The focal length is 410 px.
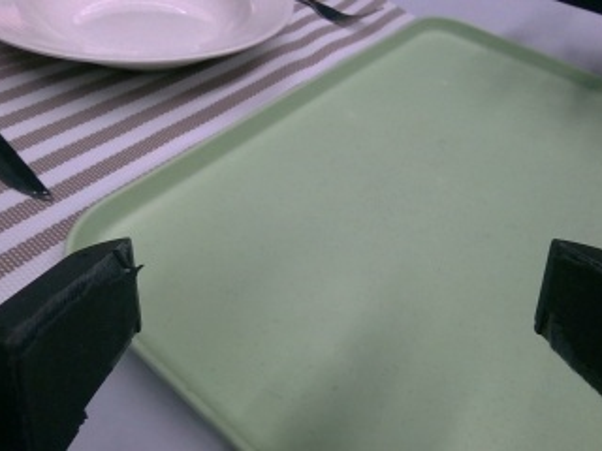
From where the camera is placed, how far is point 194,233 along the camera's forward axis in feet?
0.624

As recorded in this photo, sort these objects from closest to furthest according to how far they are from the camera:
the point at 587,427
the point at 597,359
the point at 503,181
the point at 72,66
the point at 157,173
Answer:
1. the point at 597,359
2. the point at 587,427
3. the point at 157,173
4. the point at 503,181
5. the point at 72,66

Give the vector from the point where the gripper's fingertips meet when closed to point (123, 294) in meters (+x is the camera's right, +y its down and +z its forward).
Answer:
(-0.045, 0.006, -0.033)

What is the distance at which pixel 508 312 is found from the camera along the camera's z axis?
18.2cm

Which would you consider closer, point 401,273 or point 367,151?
point 401,273

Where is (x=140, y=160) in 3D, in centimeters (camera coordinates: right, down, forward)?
(-8.7, -3.5, 22.0)

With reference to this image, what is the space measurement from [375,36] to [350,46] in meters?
0.032

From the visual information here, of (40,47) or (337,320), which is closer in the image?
(337,320)

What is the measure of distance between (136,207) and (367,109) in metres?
0.163

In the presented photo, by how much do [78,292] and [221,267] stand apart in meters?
0.113

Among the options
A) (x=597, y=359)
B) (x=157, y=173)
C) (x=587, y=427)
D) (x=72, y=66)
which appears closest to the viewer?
(x=597, y=359)

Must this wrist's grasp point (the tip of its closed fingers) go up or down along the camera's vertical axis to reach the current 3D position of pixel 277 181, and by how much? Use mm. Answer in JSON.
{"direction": "up", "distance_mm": 31}

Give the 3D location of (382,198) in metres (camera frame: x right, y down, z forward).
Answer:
(0.044, -0.015, 0.221)

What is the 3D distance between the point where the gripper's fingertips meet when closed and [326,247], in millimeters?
81

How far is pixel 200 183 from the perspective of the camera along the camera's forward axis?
211mm

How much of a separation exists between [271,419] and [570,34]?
0.467m

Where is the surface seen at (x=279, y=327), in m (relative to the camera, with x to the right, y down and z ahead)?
(-0.009, 0.041, 0.164)

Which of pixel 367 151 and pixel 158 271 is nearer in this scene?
pixel 158 271

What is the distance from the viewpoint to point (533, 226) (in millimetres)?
221

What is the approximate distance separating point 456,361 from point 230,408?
9.0cm

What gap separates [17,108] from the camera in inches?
9.25

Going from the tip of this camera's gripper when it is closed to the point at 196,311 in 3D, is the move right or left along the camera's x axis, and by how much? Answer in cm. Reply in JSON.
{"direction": "left", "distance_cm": 5.2}

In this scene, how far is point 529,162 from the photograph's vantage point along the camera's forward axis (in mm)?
258

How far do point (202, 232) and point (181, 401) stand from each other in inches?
2.99

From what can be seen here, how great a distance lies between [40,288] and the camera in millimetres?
65

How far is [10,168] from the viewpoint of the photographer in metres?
0.204

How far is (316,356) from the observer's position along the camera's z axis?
0.158 metres
